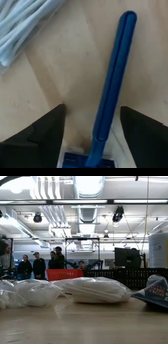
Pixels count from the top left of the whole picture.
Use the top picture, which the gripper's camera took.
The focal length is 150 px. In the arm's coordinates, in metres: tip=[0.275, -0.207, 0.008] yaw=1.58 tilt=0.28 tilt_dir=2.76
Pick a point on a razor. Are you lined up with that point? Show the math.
Razor: pixel (112, 80)
Where the gripper would land: (93, 111)
Error right in the picture ~ 0.010 m
Error up in the picture ~ 0.024 m
Picture right, in the arm's axes = (cos(yaw), sin(yaw)) = (cos(1.58), sin(1.58)) = (-0.009, 1.000)
Picture up, in the arm's axes = (-sin(yaw), cos(yaw)) = (-1.000, -0.009)
Move = error right * picture right + error up * picture up = 0.010 * (-0.009, 1.000) + 0.024 * (-1.000, -0.009) = (-0.024, 0.010) m
New position = tip + move = (0.275, -0.207) + (-0.024, 0.010) = (0.251, -0.197) m
Length of the move = sqrt((-0.024)**2 + 0.010**2) = 0.026 m
Lined up (within 0.02 m)? 0.026 >= 0.02, so no
